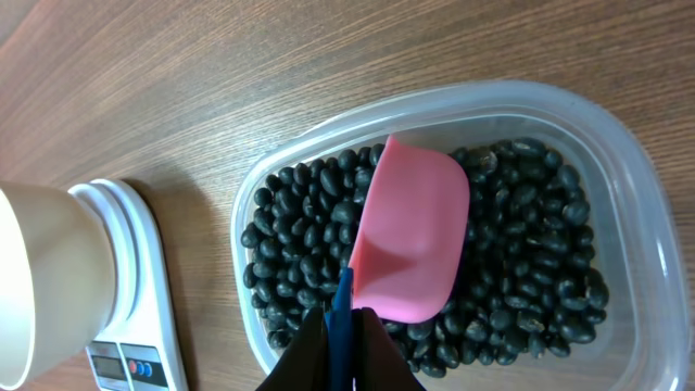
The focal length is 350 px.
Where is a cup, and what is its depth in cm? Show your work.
Position in the image: (57, 254)
Opposite edges: (58, 190), (58, 363)
Size in the image = 363 − 190 = 173 px
Physical size ≈ 13.4 cm
Depth = focal length × physical size ÷ size in the image = 350 × 13.4 ÷ 173 = 27.1 cm
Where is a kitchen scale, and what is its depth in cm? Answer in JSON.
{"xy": [134, 353], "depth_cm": 32.7}
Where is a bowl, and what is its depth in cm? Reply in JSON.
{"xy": [469, 114], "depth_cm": 11.4}
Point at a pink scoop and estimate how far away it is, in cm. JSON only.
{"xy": [408, 246], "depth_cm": 12.4}
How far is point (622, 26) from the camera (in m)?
0.146
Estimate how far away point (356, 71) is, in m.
0.212
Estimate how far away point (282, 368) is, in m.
0.061
